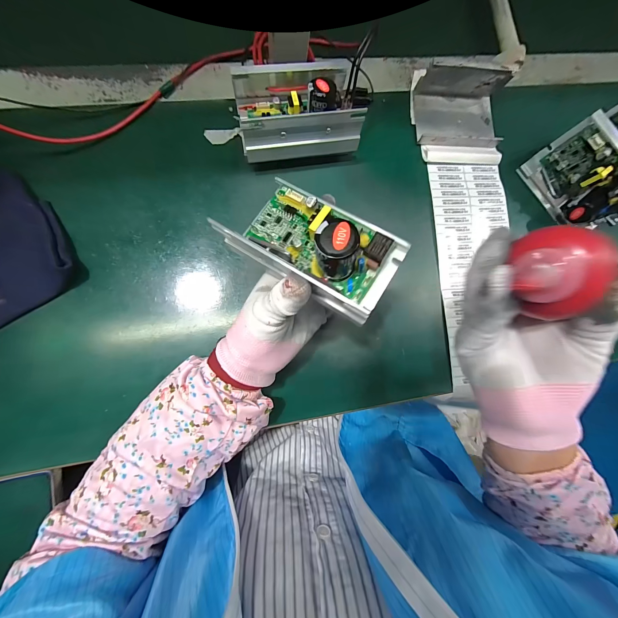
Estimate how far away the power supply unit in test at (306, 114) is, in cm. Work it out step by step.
Edge pixels: (235, 109), (367, 109)
True size ≈ 15.1 cm
Size in pixels = 367 - 235 = 132 px
Focal length ≈ 270 px
Distance from the camera = focal length * true size / size in pixels = 270 * 15.1 / 132 = 30.9 cm
